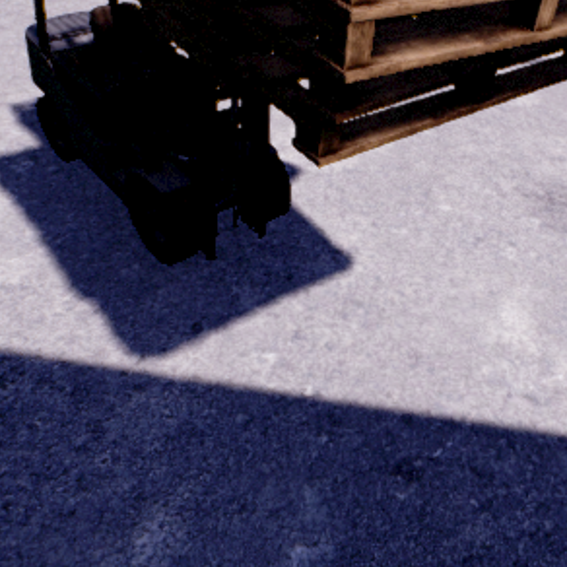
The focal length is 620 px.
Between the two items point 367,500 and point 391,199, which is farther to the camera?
point 391,199

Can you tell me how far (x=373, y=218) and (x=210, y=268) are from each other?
1.69m

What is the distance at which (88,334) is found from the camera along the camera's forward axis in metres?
5.05

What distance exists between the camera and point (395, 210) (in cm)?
626

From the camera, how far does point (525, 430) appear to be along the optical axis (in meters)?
4.48

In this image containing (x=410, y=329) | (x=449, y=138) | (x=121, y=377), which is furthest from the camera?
(x=449, y=138)

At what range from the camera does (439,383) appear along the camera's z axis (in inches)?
188

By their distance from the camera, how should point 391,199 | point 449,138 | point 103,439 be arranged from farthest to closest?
point 449,138, point 391,199, point 103,439

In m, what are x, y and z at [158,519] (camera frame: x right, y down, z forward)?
(-0.71, 1.43, 4.06)

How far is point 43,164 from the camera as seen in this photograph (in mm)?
6474

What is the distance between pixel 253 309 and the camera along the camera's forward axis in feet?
17.3

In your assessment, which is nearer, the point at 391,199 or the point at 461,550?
the point at 461,550

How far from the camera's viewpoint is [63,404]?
4625mm

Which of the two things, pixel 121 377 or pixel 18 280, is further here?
pixel 18 280

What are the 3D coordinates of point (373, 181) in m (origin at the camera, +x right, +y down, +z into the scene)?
(1.00, -1.09, 6.59)

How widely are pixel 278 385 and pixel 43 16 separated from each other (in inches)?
137

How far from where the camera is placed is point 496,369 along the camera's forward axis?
4.88 meters

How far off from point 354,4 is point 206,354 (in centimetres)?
351

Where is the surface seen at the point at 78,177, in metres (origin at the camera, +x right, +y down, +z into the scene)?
(-1.83, -1.00, 6.36)

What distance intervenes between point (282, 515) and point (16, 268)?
297cm

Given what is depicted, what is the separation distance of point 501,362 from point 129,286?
10.2 ft

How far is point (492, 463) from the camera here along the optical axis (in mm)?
4296

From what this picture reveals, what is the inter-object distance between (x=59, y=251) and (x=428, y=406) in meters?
3.30
